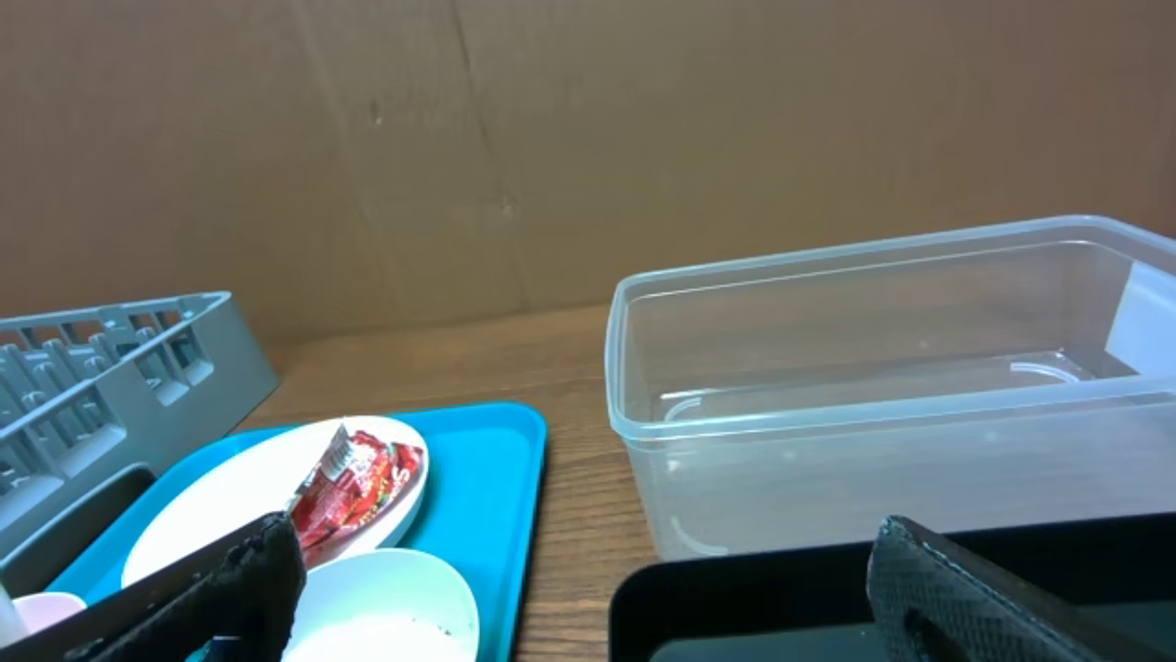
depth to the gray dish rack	0.427 m
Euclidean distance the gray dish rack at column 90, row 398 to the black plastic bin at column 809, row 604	0.490 m
